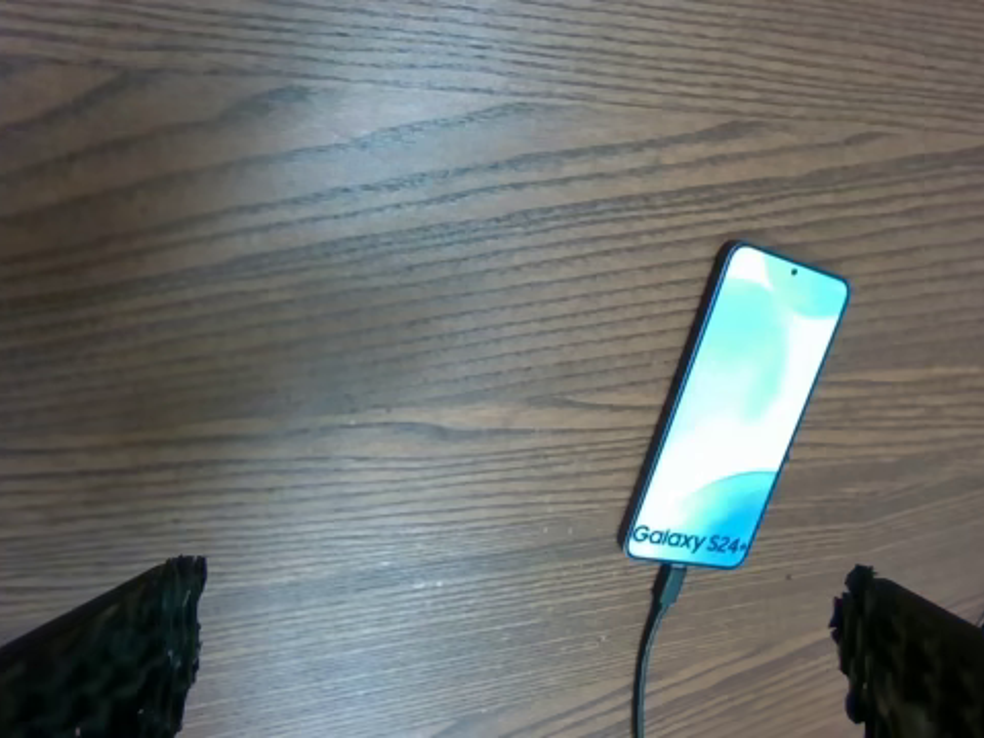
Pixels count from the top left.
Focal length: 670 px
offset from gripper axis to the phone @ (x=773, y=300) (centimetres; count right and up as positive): +11, -3
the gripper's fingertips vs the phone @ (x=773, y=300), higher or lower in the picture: lower
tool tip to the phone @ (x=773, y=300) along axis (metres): 0.22
